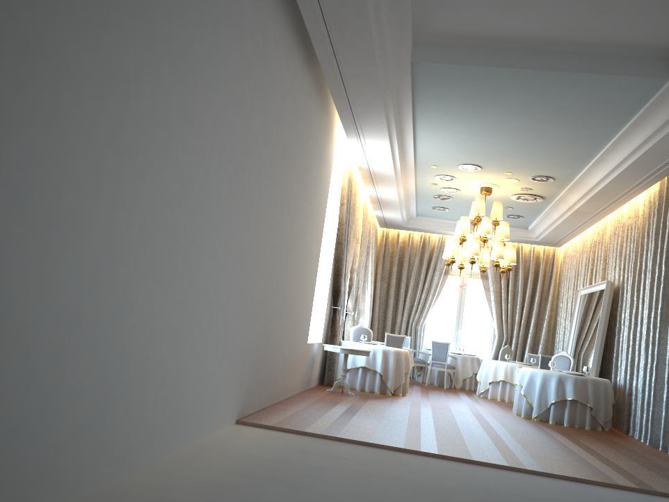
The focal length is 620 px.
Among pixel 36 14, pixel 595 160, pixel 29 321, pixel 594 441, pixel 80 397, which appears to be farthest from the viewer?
pixel 595 160

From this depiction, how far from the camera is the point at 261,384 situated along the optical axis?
7.10 m

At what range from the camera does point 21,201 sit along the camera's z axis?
8.60ft

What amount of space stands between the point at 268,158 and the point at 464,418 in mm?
5163

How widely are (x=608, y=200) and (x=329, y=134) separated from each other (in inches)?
219

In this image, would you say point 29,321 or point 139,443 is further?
point 139,443

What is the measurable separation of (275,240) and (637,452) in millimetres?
5485

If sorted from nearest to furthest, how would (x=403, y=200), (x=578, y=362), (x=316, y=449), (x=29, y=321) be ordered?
(x=29, y=321), (x=316, y=449), (x=578, y=362), (x=403, y=200)

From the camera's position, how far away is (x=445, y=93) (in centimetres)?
820

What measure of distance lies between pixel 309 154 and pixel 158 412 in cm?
466

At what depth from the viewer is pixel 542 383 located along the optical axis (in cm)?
1045

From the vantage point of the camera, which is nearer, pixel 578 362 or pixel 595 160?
pixel 595 160

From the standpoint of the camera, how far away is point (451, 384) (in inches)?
604

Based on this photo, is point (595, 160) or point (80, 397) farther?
point (595, 160)

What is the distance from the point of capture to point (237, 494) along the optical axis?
12.5 feet

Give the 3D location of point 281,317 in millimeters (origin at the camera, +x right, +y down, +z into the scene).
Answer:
(-666, 831, 7708)

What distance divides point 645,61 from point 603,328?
5.78 metres

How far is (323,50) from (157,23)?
11.2ft

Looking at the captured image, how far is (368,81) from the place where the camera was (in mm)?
7476

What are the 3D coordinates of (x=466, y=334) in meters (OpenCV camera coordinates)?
(5.06, 3.18, 23.63)

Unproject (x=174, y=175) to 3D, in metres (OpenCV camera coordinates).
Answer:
(-1.07, -0.51, 4.12)

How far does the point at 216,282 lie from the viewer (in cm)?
519

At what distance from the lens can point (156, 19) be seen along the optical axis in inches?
142
